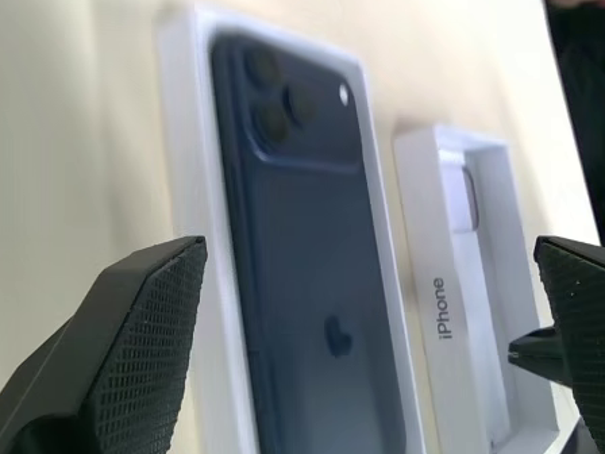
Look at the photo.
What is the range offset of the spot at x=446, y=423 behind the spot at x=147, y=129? by 97 mm
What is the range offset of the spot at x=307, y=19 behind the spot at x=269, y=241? by 62 mm
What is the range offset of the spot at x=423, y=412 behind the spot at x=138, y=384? by 184 mm
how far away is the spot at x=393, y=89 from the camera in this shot 274 mm or so.
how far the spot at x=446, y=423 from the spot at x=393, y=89 That's roughly 170 mm.
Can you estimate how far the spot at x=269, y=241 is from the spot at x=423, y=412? That's roughly 142 mm.
